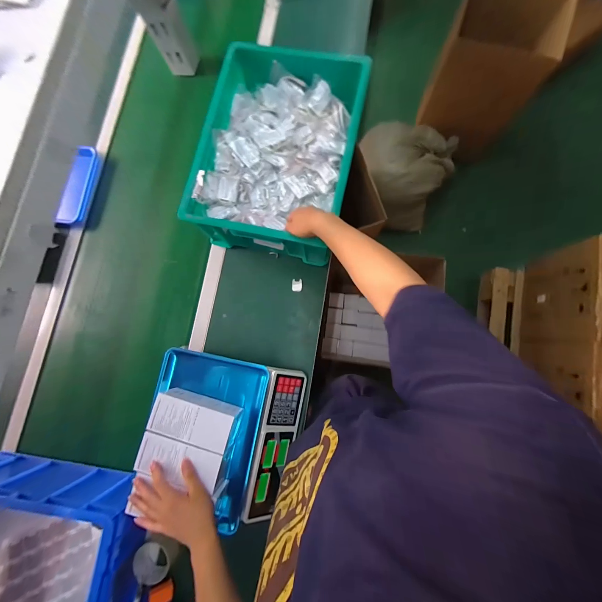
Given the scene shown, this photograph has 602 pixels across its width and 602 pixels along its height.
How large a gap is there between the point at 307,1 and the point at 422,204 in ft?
3.19

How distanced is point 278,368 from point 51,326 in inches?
27.55

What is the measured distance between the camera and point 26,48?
0.30 metres

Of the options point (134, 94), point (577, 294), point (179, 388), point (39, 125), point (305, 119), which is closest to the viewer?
point (39, 125)

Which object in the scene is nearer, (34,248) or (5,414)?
(34,248)

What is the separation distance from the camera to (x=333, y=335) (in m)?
1.27

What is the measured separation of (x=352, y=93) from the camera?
67.3 cm

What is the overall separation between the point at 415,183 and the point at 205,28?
3.697 ft

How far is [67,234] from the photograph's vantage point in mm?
810

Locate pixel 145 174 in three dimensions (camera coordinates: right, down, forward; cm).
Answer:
(-52.7, -42.9, 88.5)

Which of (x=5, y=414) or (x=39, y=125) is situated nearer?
(x=39, y=125)

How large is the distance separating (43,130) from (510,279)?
1.69 meters

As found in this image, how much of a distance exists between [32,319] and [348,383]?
86.4cm

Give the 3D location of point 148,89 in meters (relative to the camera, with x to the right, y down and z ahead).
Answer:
(-0.503, -0.696, 0.860)

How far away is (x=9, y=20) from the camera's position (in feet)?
0.99

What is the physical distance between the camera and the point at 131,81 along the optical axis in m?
0.84

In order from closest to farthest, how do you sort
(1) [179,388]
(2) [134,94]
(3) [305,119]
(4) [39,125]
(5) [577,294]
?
(4) [39,125] → (1) [179,388] → (3) [305,119] → (2) [134,94] → (5) [577,294]

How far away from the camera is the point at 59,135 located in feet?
1.03

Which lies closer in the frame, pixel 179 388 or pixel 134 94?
pixel 179 388

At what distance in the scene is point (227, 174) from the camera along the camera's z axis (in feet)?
2.12

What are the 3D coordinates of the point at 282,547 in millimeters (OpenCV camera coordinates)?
(-20, 272, 288)

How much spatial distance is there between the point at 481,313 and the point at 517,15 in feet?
4.51

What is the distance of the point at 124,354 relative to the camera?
0.77 metres
